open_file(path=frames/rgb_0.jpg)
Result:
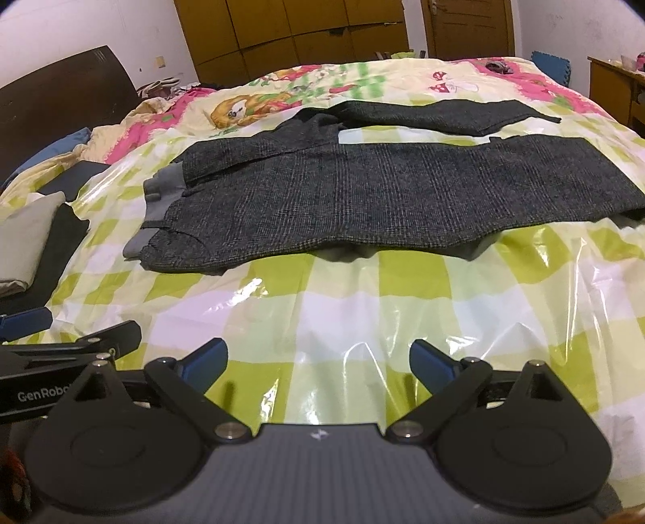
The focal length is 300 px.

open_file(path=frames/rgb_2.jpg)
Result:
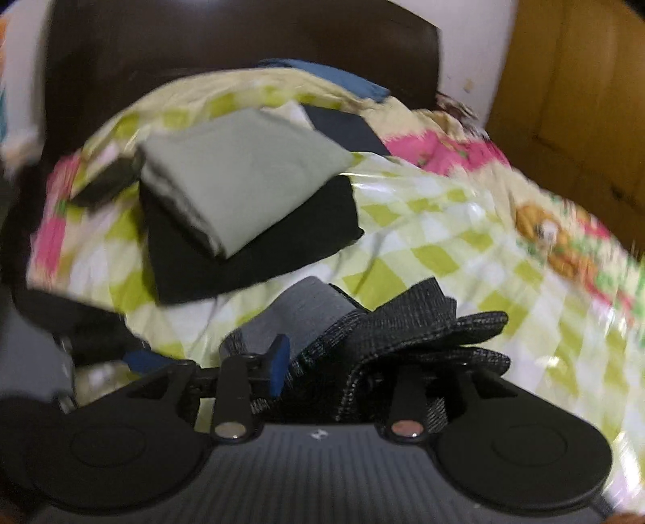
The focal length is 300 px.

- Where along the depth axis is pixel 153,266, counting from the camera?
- 9.3 inches.
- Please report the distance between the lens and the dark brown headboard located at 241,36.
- 24.1 inches.
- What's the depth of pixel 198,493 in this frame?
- 1.4 inches.
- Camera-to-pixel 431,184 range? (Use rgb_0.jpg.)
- 11.9 inches.
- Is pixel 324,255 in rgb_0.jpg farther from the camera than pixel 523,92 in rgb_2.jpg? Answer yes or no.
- No.
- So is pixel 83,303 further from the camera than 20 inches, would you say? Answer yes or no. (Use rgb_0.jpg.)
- No.
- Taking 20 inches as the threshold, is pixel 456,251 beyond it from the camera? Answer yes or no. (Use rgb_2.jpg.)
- No.
